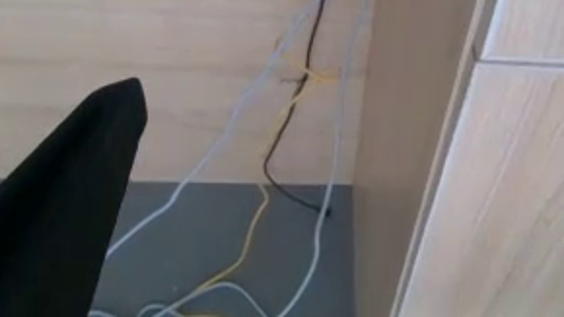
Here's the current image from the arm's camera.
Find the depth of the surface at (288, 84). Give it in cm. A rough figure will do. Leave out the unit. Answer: 106
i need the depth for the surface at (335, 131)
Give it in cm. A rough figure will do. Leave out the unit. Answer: 114
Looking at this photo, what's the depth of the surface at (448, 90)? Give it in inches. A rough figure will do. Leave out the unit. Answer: 17
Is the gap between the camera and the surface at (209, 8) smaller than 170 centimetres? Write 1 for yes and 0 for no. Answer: 1
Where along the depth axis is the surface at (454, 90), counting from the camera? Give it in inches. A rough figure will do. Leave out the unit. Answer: 17
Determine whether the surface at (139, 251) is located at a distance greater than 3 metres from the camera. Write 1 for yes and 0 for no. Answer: 0
